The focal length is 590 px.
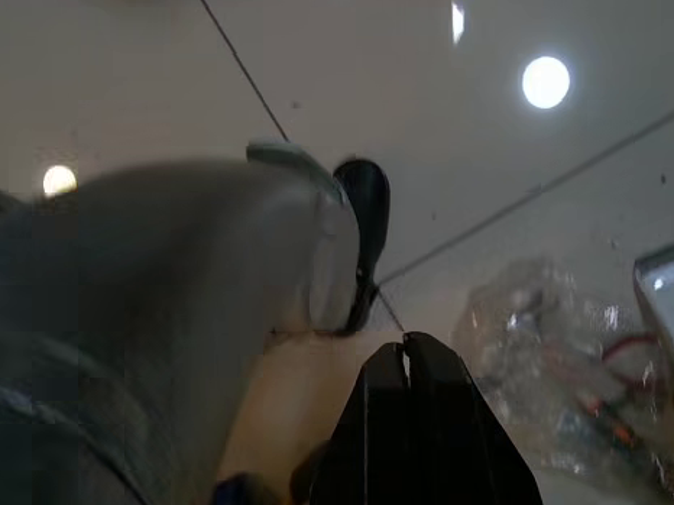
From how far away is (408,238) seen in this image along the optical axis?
2.120 ft

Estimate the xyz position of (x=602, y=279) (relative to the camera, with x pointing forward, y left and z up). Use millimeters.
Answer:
(587, -273, -28)

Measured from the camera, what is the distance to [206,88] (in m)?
0.659

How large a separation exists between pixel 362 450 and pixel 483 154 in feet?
1.892

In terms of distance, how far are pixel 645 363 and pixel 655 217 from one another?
0.151m

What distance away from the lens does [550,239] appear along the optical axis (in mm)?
607

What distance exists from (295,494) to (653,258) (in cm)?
45.9

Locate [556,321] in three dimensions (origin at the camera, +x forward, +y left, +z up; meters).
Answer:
(0.592, -0.227, -0.072)

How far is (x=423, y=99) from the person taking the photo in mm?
619

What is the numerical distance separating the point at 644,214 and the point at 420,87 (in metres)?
0.269

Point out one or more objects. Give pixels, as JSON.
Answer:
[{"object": "crinkled clear bag", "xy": [587, 378]}]

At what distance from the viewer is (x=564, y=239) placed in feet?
1.979

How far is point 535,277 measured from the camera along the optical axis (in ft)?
1.997

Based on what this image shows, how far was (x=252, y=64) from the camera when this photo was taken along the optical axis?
0.641 meters

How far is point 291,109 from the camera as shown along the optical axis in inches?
25.54
